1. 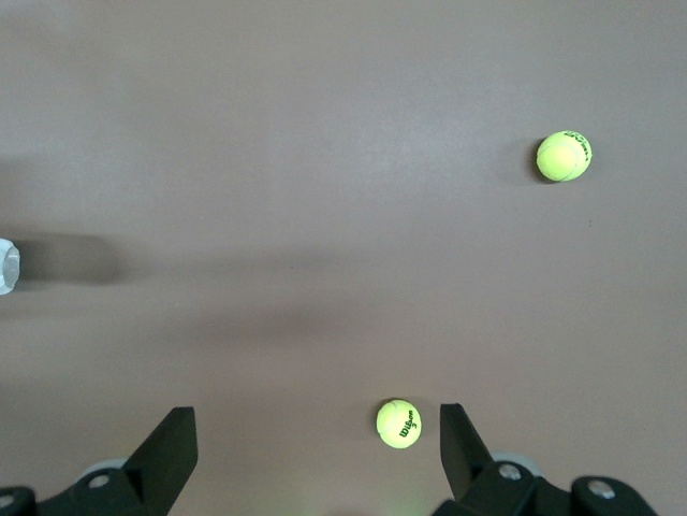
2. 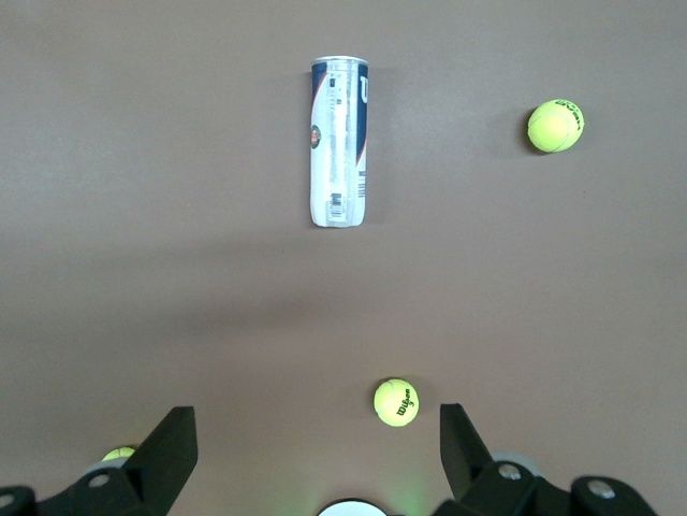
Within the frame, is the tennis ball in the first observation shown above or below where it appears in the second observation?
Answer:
below
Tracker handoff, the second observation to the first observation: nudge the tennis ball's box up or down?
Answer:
down
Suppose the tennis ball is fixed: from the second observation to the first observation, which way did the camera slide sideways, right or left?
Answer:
right
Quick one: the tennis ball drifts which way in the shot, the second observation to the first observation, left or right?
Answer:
left
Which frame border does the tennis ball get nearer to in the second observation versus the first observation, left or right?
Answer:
right
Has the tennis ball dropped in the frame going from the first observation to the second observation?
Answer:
no
